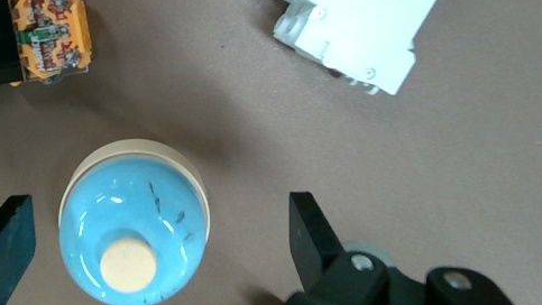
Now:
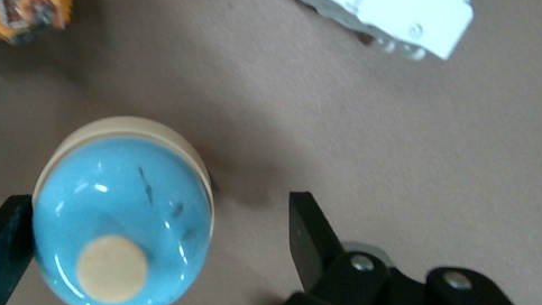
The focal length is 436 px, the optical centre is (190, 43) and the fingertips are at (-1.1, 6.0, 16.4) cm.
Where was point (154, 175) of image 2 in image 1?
[161, 188]
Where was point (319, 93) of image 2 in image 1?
[297, 118]
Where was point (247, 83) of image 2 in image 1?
[236, 110]
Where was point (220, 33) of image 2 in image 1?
[215, 69]
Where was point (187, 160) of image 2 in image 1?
[188, 176]
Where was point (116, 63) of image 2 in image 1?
[128, 94]
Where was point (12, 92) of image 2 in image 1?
[42, 119]
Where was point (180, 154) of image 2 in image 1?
[181, 170]
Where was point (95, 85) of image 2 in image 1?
[111, 112]
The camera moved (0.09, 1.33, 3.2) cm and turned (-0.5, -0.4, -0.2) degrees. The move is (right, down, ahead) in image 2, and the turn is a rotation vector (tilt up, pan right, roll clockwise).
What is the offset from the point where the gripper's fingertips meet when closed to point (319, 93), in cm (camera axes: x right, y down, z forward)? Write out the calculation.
Match in image 1: (297, 118)
Lens distortion: small
Without the rotation = (297, 118) rotated by (0.5, 0.4, 0.2) degrees = (300, 115)
Disparity in y = 115 - 93 = 22 px
Pixels from centre = 115 - 43 = 72 px
Depth = (focal length · move down - pixels from centre · move ahead) / disparity = (436 · 1.33 - 72 · 3.2) / 22 = (579.88 - 230.4) / 22 = 349.48 / 22 = 15.9 cm
Right of the camera = (x - centre x) · depth / focal length = (319 - 190) · 15.9 / 436 = 4.7 cm
Down from the camera = (y - centre y) · depth / focal length = (93 - 43) · 15.9 / 436 = 1.8 cm
From the fingertips = (right, down, depth) - fingertips = (4.7, 1.8, 15.9) - (-1.1, 6.0, 16.4) = (5.8, -4.2, -0.5) cm
Between the fingers? no
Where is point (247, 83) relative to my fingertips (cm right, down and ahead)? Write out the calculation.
Match in image 1: (236, 110)
Lens distortion: small
Without the rotation = (236, 110) rotated by (0.5, 0.4, 0.2) degrees = (239, 106)
Disparity in y = 106 - 83 = 23 px
Pixels from centre = 106 - 43 = 63 px
Depth = (focal length · move down - pixels from centre · move ahead) / disparity = (436 · 1.33 - 63 · 3.2) / 23 = (579.88 - 201.6) / 23 = 378.28 / 23 = 16.4 cm
Right of the camera = (x - centre x) · depth / focal length = (247 - 190) · 16.4 / 436 = 2.1 cm
Down from the camera = (y - centre y) · depth / focal length = (83 - 43) · 16.4 / 436 = 1.5 cm
From the fingertips = (right, down, depth) - fingertips = (2.1, 1.5, 16.4) - (-1.1, 6.0, 16.4) = (3.2, -4.5, 0.0) cm
Between the fingers? no
